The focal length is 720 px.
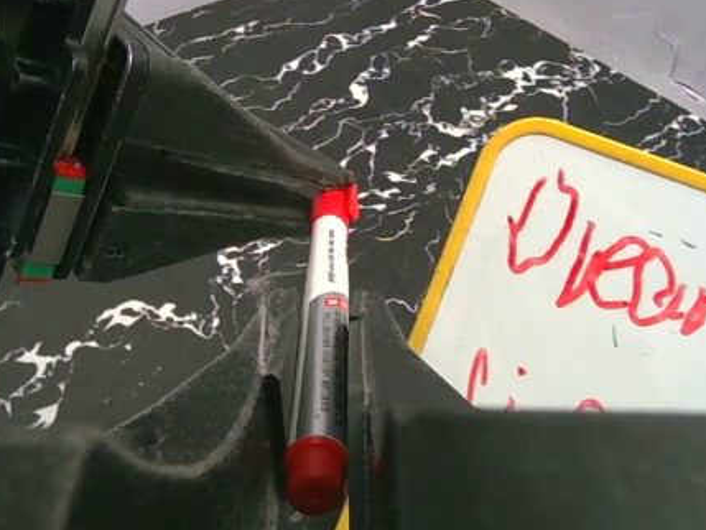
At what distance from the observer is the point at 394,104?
56.7cm

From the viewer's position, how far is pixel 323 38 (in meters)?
0.620

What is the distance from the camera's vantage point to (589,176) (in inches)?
9.75

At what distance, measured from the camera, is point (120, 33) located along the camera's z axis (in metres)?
0.154

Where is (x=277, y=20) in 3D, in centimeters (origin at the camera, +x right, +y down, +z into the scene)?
(-6.8, -21.9, 62.9)

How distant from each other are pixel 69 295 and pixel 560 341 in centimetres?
27.7

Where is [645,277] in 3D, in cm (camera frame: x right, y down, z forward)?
(10.2, 0.4, 24.8)

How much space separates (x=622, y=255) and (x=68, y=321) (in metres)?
0.291

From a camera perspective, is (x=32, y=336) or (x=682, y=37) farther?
(x=682, y=37)

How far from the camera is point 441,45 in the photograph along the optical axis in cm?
64.0

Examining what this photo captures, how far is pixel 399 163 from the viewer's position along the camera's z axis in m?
0.520

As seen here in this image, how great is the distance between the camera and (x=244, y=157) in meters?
0.185

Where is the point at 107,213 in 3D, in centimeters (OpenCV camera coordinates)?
(-5.8, -1.2, 16.8)

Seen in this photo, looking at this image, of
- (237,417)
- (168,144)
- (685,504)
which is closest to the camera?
(685,504)

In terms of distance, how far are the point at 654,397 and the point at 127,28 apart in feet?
0.686

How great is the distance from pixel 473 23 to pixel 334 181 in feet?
1.722

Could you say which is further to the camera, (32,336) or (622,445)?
(32,336)

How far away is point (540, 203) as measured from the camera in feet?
0.831

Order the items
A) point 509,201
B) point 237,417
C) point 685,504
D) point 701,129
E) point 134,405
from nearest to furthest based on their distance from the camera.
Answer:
point 685,504 → point 237,417 → point 509,201 → point 134,405 → point 701,129

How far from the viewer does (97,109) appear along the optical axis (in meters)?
0.156

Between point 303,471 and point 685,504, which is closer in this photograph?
point 685,504

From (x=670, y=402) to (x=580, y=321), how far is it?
4.2cm

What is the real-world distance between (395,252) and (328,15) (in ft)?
0.966
